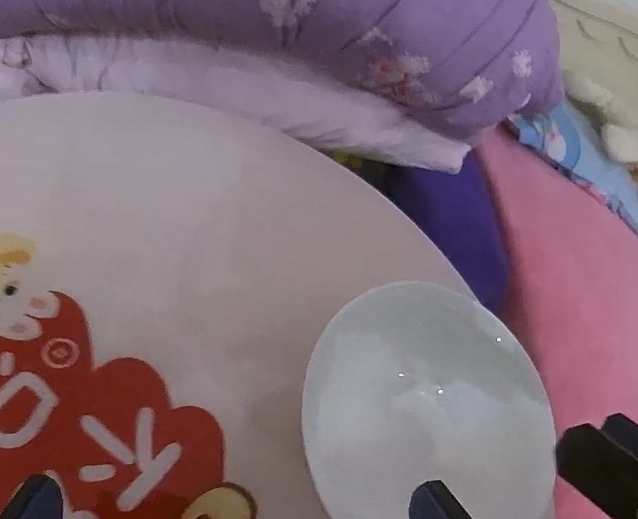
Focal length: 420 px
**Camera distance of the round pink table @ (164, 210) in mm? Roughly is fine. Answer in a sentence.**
The estimated depth of the round pink table @ (164, 210) from the camera is 256 millimeters.

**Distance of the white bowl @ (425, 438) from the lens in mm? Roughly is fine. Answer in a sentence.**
The estimated depth of the white bowl @ (425, 438) from the camera is 179 millimeters.

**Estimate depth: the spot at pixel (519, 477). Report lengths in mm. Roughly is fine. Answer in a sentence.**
The z-distance from the camera to the spot at pixel (519, 477) is 166 millimeters.

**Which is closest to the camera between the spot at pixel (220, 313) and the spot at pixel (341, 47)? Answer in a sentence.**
Depth-wise, of the spot at pixel (220, 313) and the spot at pixel (341, 47), the nearer is the spot at pixel (220, 313).

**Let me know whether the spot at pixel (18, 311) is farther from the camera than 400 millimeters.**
Nope.

